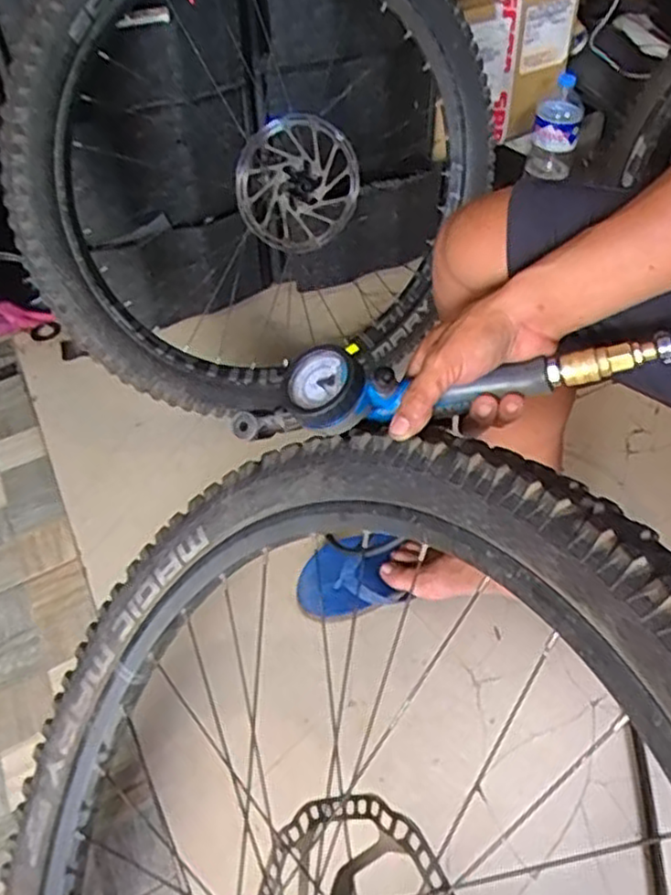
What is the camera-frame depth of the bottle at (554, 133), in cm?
135.6
